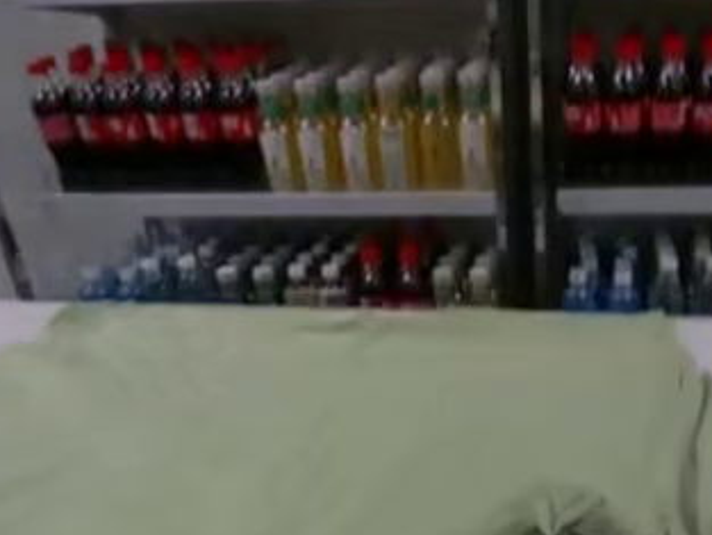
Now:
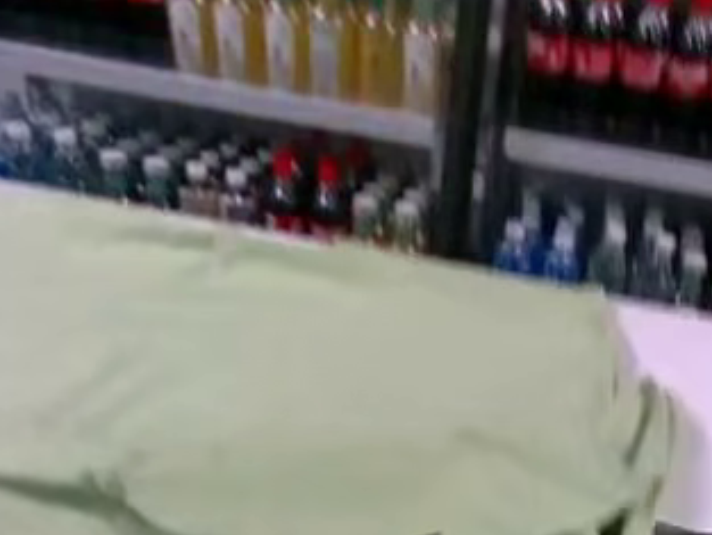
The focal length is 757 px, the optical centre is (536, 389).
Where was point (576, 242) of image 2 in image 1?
[634, 276]
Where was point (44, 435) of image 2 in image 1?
[285, 469]
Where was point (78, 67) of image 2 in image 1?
[192, 203]
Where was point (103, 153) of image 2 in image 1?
[218, 270]
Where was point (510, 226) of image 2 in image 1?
[573, 272]
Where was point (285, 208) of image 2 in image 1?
[375, 289]
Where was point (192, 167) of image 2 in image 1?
[292, 268]
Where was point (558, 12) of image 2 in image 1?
[587, 80]
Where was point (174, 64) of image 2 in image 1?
[268, 187]
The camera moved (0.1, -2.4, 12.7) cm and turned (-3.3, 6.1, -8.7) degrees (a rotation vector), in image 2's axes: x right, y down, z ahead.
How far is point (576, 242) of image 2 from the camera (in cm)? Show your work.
Match in image 1: (634, 276)
Lens distortion: small
Without the rotation = (634, 276) rotated by (3.3, -6.1, 8.7) degrees = (573, 242)
Parallax in x = 573 - 576 = -3 px, too small to triangulate
Estimated depth ≈ 127.5 cm
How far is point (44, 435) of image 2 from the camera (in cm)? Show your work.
Match in image 1: (285, 469)
Lens distortion: small
Without the rotation = (285, 469) rotated by (3.3, -6.1, 8.7) degrees = (187, 381)
Parallax in x = 187 - 44 = 143 px
Pixels from centre = 187 - 536 = -349 px
Depth = (focal length · move right - pixels from centre · move ahead) / parallax = (757 · 0.1 - (-349) · 12.7) / 143 = (75.7 - (-4432.3)) / 143 = 4508 / 143 = 31.5 cm
